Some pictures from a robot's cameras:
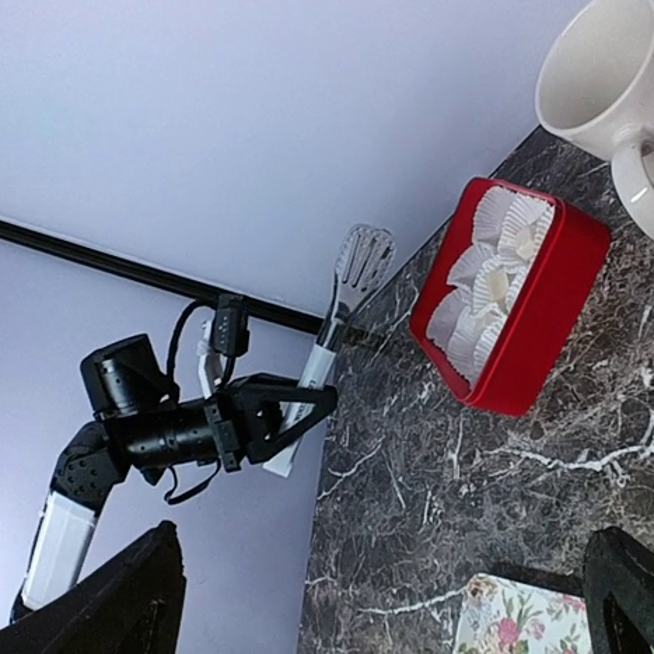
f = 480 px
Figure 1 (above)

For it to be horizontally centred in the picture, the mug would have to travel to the left.
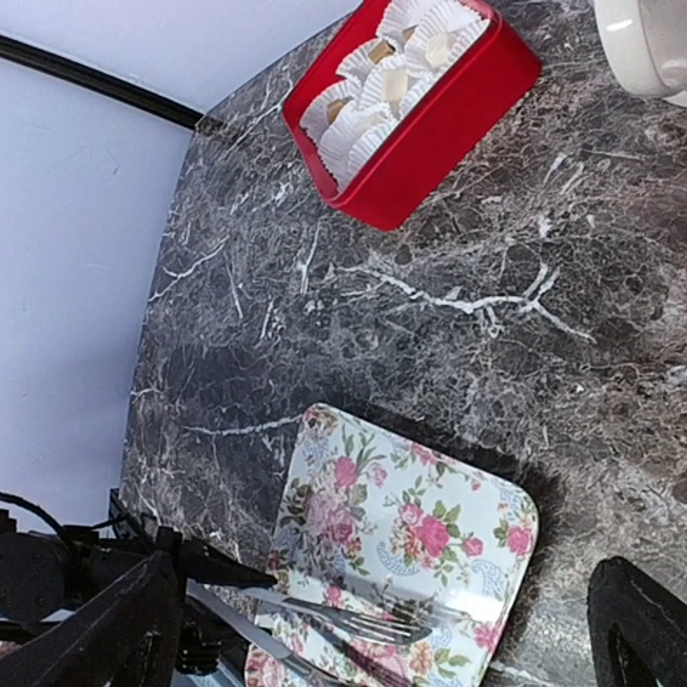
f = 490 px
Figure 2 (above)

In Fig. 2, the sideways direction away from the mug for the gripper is left.
